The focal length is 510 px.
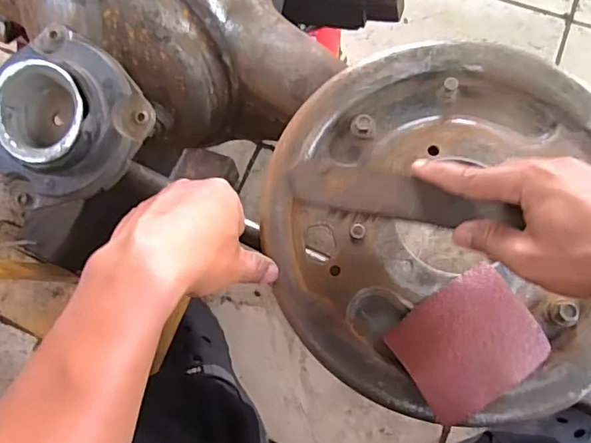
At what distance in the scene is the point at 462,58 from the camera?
42.0cm

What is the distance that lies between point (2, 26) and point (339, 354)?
50.2 centimetres

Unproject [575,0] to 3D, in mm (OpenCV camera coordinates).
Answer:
(463, -365, 848)

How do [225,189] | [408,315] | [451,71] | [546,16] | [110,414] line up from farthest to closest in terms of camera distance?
[546,16] → [451,71] → [408,315] → [225,189] → [110,414]

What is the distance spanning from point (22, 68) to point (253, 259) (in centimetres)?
23.1

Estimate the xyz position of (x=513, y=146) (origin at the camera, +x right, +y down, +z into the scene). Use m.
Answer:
(0.176, -0.061, 0.414)

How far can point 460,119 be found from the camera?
16.78 inches

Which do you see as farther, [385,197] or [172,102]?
[172,102]

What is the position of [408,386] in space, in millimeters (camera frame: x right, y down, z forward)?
(80, 117, 364)

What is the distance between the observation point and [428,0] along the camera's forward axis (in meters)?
0.85

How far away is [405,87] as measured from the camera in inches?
17.04

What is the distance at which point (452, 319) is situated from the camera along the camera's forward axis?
0.38m

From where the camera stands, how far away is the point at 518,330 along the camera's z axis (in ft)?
1.21

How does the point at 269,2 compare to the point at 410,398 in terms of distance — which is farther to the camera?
the point at 269,2

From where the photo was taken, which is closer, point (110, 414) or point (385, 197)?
point (110, 414)

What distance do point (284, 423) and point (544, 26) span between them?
0.74 meters

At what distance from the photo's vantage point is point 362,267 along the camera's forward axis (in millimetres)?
403

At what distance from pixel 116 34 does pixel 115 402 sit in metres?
0.31

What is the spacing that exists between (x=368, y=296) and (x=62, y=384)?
0.23 m

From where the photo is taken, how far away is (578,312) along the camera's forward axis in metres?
0.37

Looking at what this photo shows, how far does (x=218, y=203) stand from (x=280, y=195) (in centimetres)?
9.1

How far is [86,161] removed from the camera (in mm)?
403

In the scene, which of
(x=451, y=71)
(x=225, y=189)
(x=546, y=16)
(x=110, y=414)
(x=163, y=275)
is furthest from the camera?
(x=546, y=16)
